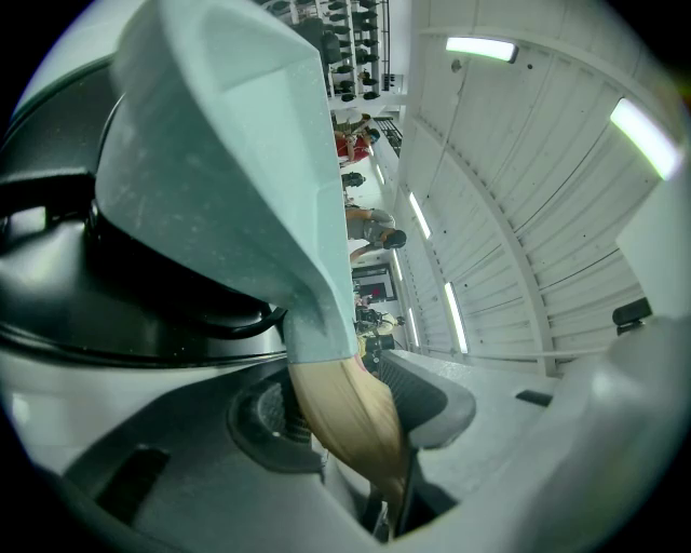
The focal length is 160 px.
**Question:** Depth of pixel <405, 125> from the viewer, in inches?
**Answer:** 108.1

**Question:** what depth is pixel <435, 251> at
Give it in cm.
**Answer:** 342.2

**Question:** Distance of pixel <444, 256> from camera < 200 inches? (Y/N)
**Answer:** Y.

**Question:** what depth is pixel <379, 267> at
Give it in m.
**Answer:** 4.723

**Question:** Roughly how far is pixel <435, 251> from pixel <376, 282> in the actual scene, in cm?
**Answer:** 185.2

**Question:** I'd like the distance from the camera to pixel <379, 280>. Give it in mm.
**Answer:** 4639

